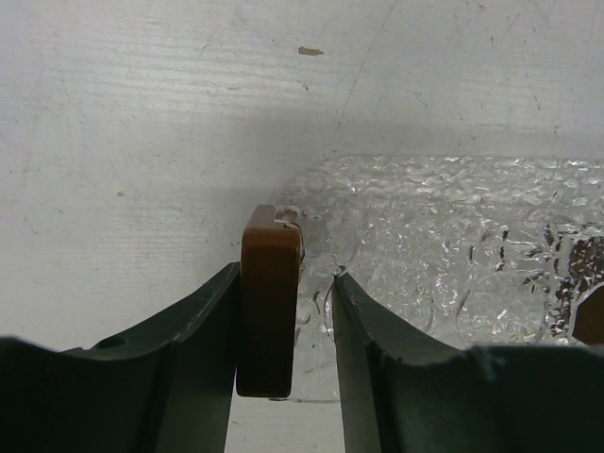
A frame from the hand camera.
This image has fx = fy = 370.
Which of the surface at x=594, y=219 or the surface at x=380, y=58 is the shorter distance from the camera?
The surface at x=380, y=58 is nearer.
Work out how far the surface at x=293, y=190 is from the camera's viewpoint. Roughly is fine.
It's roughly 205 mm from the lens.
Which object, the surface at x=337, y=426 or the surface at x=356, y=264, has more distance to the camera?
I think the surface at x=337, y=426.
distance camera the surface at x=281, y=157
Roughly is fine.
Depth: 200 mm.
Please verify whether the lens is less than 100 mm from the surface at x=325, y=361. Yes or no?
No.
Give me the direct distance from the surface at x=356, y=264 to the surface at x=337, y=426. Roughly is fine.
Approximately 125 mm.
